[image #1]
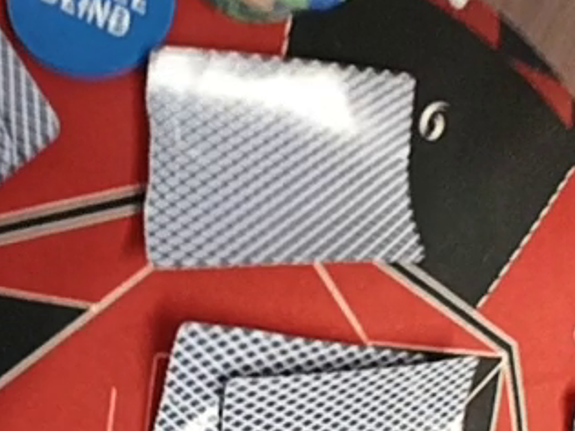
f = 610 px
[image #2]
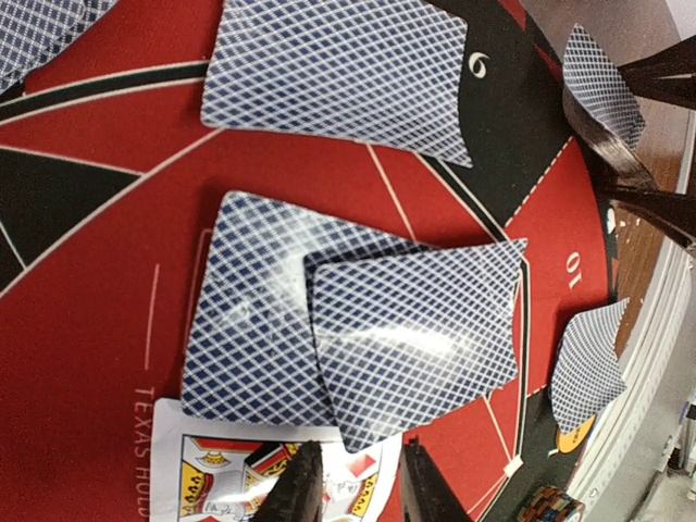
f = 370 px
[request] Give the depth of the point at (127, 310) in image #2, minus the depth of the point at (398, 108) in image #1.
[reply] -11.1 centimeters
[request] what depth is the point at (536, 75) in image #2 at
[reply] 14.0 centimeters
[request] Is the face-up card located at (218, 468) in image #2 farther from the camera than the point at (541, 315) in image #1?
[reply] no
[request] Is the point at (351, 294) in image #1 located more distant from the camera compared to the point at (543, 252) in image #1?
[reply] no
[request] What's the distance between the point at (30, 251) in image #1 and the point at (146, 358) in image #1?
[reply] 4.3 centimeters
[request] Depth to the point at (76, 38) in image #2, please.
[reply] 6.0 centimeters
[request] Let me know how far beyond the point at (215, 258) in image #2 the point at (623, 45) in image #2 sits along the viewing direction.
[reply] 11.0 centimeters
